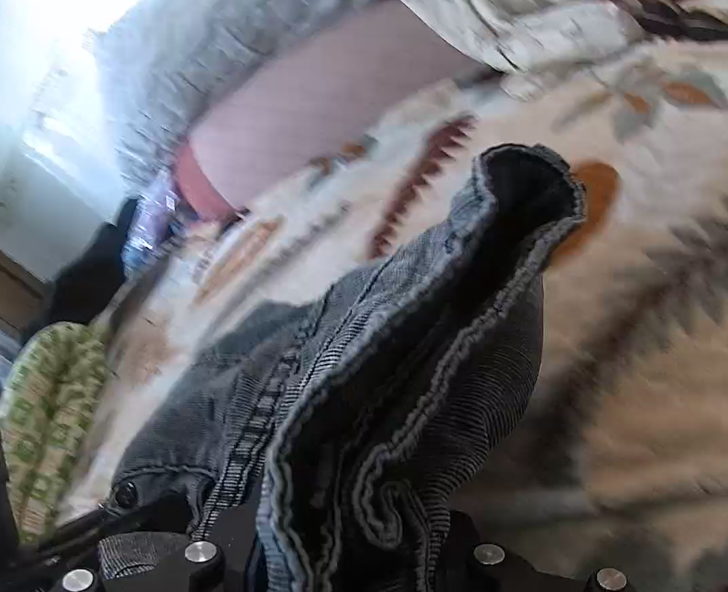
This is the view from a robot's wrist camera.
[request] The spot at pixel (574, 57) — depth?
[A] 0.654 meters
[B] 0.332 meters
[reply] B
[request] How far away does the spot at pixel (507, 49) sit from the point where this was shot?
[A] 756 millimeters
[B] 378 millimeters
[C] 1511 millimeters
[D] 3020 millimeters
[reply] B
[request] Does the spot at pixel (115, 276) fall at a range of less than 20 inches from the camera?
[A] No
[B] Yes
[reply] A
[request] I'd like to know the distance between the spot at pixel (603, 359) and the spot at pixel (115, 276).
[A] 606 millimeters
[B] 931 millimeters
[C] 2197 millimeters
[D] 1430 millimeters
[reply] B
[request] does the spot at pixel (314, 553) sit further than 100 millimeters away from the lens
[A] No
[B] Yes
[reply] A
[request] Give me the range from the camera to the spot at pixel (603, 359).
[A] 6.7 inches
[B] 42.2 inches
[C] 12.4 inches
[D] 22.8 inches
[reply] A
